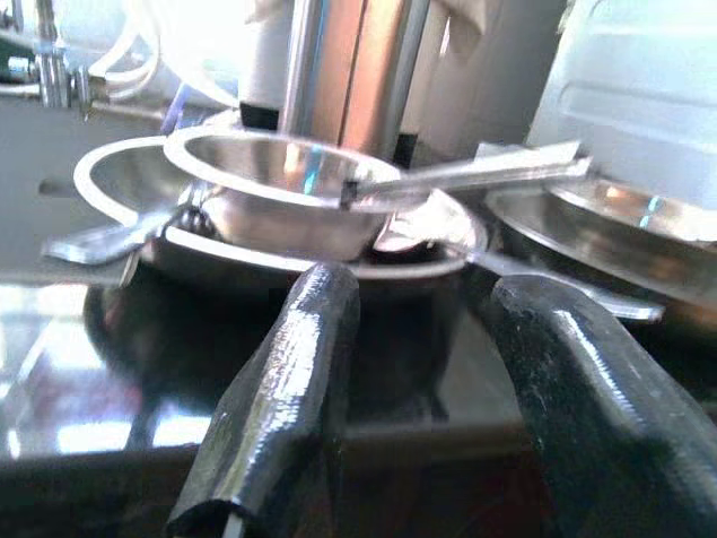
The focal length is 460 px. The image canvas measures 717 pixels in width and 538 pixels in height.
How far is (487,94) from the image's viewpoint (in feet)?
2.239

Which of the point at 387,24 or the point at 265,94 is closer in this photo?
the point at 387,24

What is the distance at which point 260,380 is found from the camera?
6.2cm

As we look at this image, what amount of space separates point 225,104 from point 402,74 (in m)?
0.233

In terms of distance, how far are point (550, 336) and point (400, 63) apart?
1.184 ft

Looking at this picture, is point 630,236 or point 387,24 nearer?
point 630,236

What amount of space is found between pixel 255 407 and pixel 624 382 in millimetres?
49

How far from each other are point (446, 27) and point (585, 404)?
0.536 metres

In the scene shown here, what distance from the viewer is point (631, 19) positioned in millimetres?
437

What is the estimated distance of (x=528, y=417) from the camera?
79 mm

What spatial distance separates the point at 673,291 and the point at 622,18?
14.31 inches

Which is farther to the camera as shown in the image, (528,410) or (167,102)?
(167,102)

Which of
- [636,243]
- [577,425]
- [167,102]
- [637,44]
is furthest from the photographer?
[167,102]

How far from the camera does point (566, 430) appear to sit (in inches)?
2.66

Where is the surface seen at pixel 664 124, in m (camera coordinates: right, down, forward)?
(0.276, -0.130, 0.405)

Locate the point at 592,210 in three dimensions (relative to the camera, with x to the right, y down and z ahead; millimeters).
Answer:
(127, -32, 244)

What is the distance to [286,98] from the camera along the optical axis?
0.389m

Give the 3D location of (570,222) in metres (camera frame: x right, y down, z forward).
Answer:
(0.121, -0.027, 0.257)

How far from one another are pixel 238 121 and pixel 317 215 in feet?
1.047

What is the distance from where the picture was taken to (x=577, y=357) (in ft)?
0.218

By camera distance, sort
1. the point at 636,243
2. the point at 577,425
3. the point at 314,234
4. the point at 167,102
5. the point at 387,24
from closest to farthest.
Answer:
the point at 577,425, the point at 314,234, the point at 636,243, the point at 387,24, the point at 167,102

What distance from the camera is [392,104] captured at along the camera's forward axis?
40.0cm

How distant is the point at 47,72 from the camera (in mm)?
374
